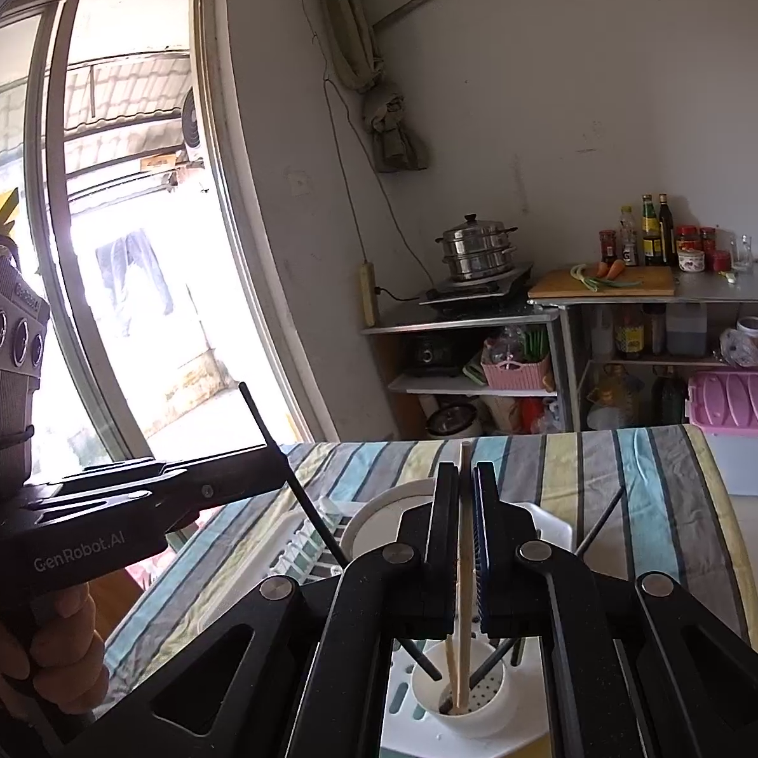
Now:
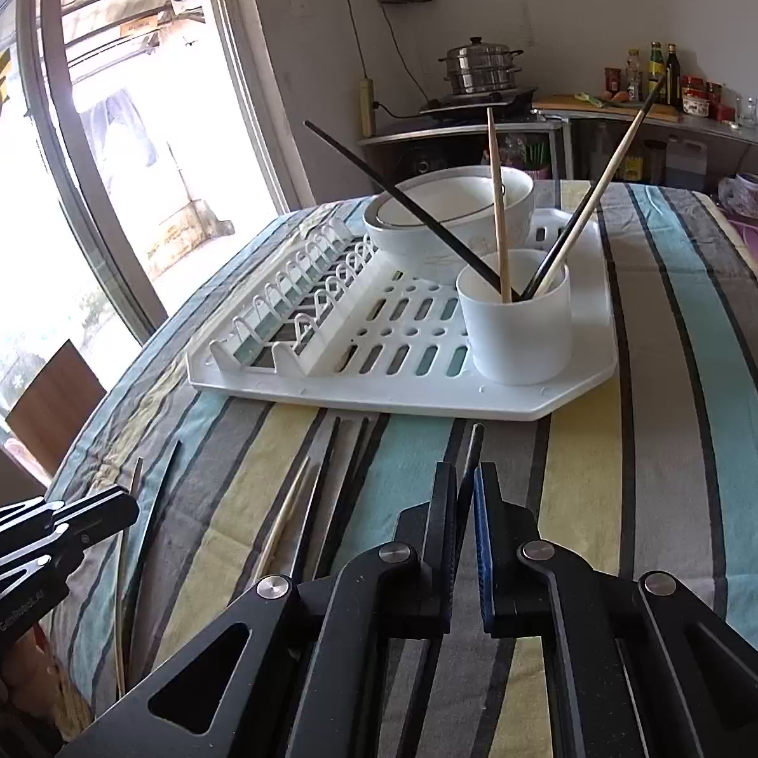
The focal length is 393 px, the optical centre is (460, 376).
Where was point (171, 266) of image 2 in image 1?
[190, 411]
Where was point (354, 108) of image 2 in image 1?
[355, 295]
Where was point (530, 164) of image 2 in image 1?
[531, 356]
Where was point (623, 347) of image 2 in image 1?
hidden
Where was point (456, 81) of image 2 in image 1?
[454, 265]
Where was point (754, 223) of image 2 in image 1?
out of view
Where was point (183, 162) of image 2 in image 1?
[202, 312]
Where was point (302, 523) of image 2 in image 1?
out of view
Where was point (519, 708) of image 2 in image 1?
out of view
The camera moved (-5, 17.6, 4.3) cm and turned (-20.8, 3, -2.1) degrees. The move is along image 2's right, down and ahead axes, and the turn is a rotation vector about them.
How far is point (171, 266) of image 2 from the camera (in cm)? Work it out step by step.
Match in image 1: (190, 411)
Lens distortion: too large to triangulate
Depth ≈ 279.8 cm
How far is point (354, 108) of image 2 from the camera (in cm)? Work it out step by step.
Match in image 1: (355, 295)
Lens distortion: too large to triangulate
Depth ≈ 112.4 cm
